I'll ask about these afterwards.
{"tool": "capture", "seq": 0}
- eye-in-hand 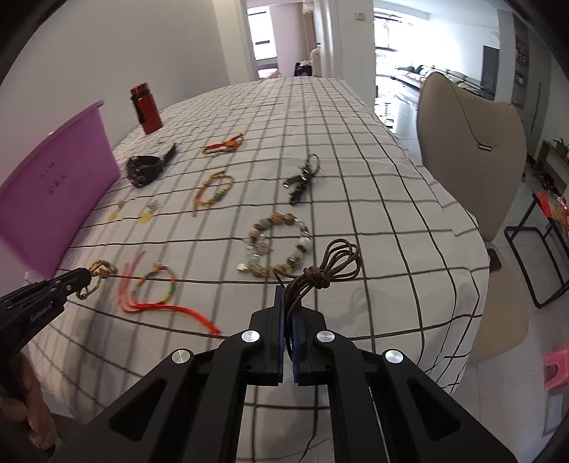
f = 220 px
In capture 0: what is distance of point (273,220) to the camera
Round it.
roughly 21 cm

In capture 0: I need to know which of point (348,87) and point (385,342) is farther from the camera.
point (348,87)

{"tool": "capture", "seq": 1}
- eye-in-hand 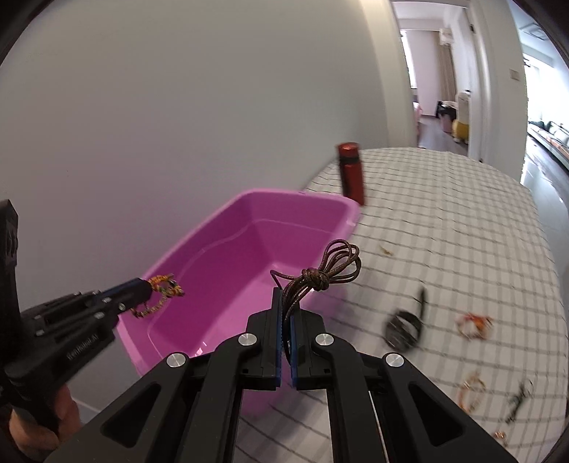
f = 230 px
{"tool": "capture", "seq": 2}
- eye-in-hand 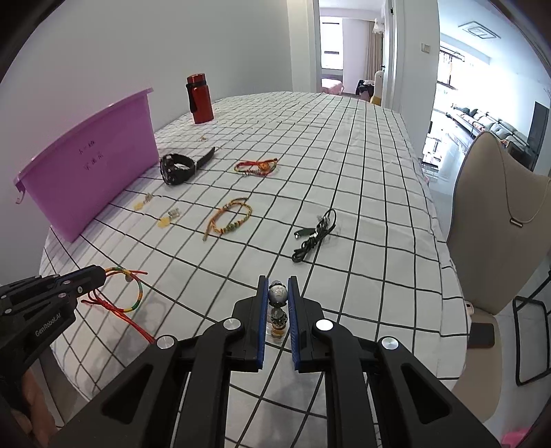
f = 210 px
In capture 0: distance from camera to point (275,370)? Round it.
roughly 6 cm

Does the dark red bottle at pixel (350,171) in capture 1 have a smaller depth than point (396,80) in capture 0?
yes

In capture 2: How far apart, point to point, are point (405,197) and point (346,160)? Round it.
roughly 14 cm

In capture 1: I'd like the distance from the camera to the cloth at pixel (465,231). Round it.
roughly 44 cm

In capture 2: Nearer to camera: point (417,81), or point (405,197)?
point (405,197)

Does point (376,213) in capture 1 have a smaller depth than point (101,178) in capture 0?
no

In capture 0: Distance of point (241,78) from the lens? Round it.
roughly 169 cm

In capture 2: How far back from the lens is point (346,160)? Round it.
roughly 37 cm

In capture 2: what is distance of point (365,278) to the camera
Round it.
roughly 20 cm

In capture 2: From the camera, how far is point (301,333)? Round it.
roughly 7 cm

